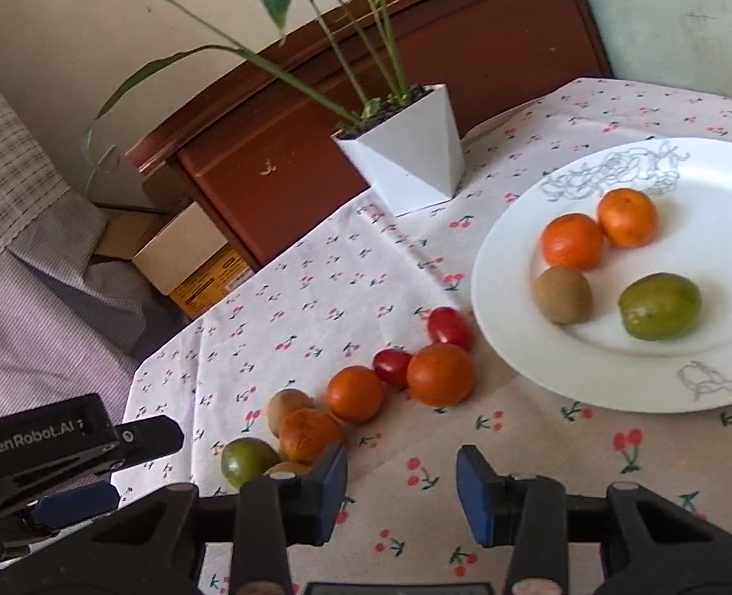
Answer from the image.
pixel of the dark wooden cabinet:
[293, 152]
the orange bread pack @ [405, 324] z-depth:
Not in view.
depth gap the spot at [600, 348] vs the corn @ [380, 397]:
Not visible.
